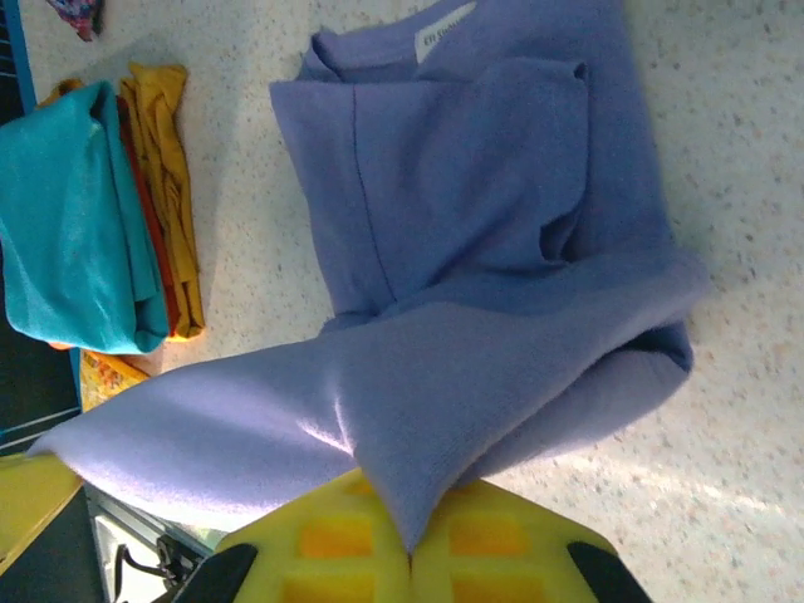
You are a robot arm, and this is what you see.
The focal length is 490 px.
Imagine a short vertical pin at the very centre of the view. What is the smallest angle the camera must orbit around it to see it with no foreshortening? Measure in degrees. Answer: 52
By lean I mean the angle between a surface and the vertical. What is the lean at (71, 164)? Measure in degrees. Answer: 85
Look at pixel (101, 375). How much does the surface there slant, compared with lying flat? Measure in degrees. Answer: 8
